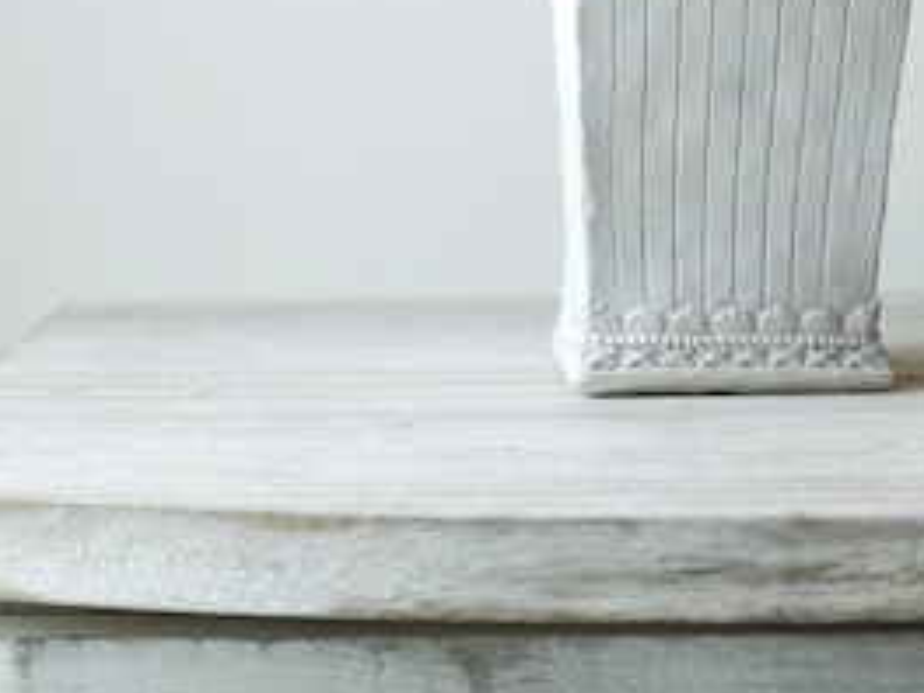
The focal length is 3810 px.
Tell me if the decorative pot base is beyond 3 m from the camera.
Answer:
No.
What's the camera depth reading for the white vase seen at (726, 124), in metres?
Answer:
1.169 m.
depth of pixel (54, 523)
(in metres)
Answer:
1.003 m.
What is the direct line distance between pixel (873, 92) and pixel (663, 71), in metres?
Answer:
0.065 m.
